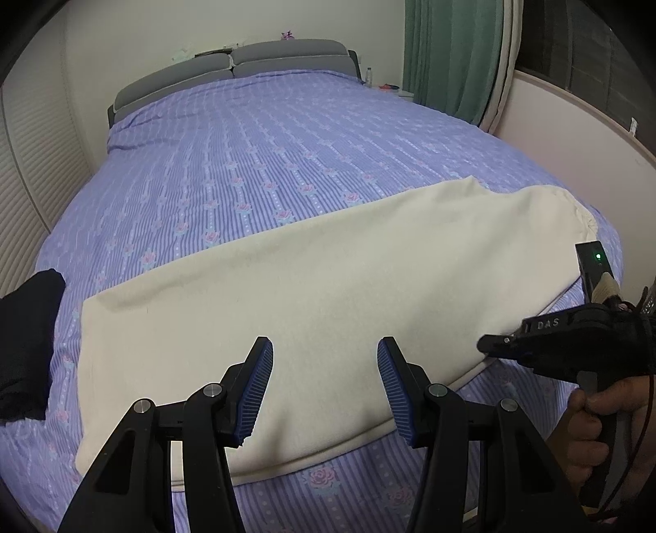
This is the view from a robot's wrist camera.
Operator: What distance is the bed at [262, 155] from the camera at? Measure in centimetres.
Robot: 45.5 cm
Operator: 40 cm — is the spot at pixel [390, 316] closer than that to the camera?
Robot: yes
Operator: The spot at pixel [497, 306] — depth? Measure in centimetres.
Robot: 22.7 cm
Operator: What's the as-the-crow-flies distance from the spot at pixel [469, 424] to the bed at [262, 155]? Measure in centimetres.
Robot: 52.5 cm
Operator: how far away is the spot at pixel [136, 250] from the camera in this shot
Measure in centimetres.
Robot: 29.0 cm
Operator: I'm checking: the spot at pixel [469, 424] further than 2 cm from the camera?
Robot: yes
